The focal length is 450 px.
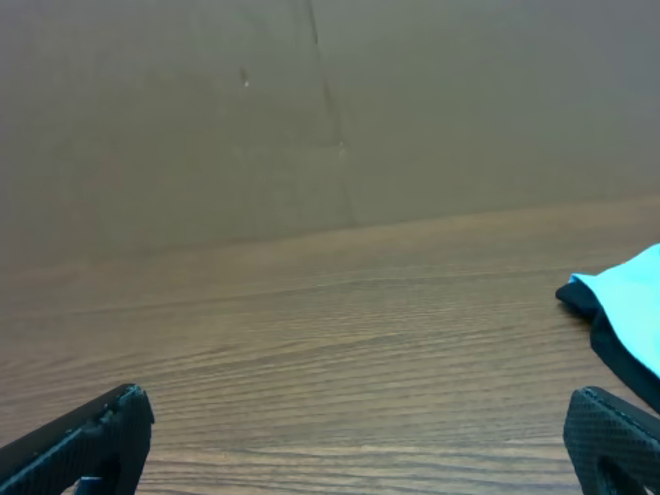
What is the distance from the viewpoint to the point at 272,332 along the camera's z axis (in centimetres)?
45.9

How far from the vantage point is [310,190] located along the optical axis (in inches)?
25.11

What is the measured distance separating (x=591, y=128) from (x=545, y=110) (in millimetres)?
66

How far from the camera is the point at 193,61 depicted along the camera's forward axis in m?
0.577

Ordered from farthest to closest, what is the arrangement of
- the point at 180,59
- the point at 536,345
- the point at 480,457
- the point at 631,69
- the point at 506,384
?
the point at 180,59
the point at 631,69
the point at 536,345
the point at 506,384
the point at 480,457

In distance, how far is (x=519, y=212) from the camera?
1.925 ft

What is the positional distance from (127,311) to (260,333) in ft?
0.685

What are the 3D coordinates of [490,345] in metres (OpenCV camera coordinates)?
(0.137, 0.083, 0.371)

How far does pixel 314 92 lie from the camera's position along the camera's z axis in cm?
57.4

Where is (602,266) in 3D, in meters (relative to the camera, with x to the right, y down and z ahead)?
(0.280, 0.019, 0.437)

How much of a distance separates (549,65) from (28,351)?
698 mm

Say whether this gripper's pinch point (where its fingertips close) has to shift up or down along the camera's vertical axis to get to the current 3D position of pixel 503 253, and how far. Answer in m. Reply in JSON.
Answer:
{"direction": "up", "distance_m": 0.027}

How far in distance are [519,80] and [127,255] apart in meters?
0.632

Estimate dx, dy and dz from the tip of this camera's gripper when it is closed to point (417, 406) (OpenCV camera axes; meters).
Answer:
(0.060, 0.085, 0.236)

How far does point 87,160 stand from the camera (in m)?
0.666

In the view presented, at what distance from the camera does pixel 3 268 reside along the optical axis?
0.790 metres

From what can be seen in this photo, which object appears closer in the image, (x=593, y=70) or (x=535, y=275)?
(x=535, y=275)

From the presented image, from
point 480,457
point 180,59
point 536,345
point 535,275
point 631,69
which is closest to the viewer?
point 480,457

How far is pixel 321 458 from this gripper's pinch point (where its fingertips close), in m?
0.242

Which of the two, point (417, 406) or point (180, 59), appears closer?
point (417, 406)

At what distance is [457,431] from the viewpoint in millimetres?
303

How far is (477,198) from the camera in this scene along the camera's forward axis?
0.605 m

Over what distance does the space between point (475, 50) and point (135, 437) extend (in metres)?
0.552

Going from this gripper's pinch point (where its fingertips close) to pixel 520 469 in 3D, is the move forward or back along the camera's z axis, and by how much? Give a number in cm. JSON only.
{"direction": "forward", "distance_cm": 17.2}

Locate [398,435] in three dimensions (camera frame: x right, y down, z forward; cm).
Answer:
(4.8, 13.2, 31.0)

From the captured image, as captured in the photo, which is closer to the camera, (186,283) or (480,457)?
(480,457)

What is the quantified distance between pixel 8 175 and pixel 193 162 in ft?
0.972
